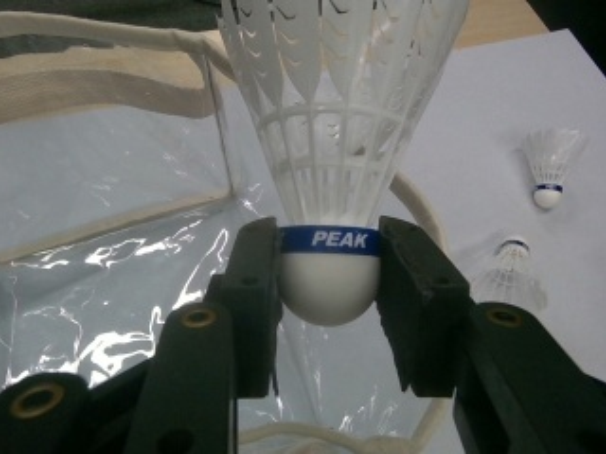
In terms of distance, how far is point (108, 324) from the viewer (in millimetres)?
317

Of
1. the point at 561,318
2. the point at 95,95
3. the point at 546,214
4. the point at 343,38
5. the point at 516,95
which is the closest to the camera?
the point at 343,38

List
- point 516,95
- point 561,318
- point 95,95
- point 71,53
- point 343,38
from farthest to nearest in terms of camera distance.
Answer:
point 516,95 > point 561,318 > point 95,95 > point 71,53 > point 343,38

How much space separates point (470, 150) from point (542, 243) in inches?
4.95

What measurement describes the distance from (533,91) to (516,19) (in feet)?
0.54

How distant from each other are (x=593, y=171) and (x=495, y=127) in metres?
0.13

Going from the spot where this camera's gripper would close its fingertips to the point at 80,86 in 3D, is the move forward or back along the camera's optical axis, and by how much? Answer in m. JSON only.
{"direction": "forward", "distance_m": 0.111}

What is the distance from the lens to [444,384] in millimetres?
79

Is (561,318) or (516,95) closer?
(561,318)

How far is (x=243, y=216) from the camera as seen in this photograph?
1.231 ft

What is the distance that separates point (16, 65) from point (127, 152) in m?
0.16

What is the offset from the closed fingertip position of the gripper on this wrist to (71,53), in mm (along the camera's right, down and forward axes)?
(-125, -97, 92)

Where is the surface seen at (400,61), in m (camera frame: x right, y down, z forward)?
(0.018, -0.031, 0.077)

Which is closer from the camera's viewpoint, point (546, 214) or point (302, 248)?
point (302, 248)

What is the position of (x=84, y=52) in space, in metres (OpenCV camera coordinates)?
(-0.112, -0.090, 0.205)

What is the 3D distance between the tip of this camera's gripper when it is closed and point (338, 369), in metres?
0.26

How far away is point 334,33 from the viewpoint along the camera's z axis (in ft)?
0.24

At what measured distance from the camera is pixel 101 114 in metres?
0.37

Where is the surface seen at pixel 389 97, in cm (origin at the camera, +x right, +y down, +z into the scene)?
(1.6, -2.5, 7.8)

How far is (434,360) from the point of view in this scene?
0.08 metres

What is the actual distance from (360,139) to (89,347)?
308 millimetres

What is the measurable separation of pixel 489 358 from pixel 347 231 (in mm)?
34

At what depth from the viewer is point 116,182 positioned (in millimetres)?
359

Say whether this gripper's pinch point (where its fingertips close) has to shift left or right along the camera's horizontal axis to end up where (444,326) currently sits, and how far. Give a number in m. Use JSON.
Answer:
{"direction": "right", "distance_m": 0.020}

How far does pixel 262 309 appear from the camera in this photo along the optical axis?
73 mm

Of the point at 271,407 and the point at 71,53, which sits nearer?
the point at 71,53

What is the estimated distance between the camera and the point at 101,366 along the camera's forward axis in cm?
30.5
